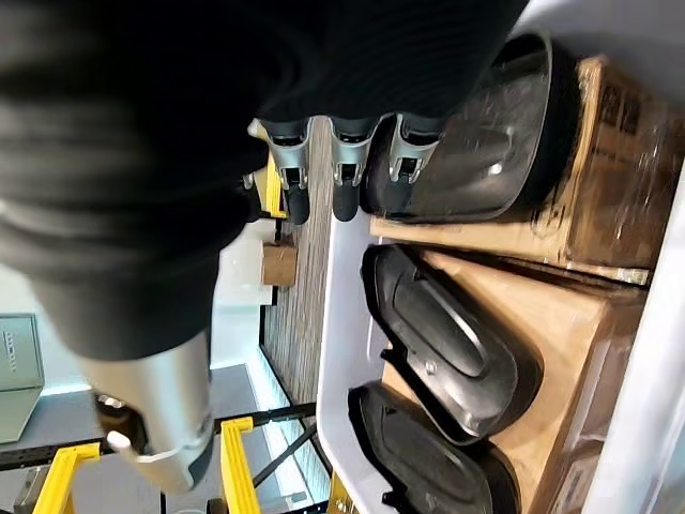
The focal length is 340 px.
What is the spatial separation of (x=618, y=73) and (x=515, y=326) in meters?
0.20

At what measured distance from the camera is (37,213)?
4.7 cm

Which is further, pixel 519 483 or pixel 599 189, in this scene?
pixel 519 483

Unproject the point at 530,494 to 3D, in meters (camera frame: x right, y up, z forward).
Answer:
(0.185, -0.200, 0.305)

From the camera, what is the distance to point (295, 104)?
7.5 cm

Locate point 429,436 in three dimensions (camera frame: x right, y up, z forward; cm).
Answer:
(11.5, -18.2, 37.7)

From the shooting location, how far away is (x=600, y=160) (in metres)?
0.22

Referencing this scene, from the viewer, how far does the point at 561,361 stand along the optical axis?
11.08 inches

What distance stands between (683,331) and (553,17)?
0.678ft

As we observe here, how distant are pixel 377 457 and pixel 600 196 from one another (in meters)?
0.40

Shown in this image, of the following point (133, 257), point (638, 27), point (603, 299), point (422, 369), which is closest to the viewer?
point (133, 257)

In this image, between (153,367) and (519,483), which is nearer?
(153,367)

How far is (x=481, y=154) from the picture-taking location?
0.27 meters

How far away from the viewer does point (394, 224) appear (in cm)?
41.5

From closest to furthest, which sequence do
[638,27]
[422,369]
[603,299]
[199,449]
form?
1. [199,449]
2. [638,27]
3. [603,299]
4. [422,369]

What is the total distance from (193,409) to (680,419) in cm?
24.6

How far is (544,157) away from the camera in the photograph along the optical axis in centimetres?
22.5

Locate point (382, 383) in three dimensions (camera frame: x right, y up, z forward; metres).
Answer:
(0.080, -0.157, 0.480)

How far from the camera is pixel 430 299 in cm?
38.6

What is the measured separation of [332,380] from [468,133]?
0.39m

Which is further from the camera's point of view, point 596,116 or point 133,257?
point 596,116

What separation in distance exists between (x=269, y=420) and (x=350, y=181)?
81.1 cm

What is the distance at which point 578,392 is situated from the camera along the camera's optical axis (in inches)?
10.94
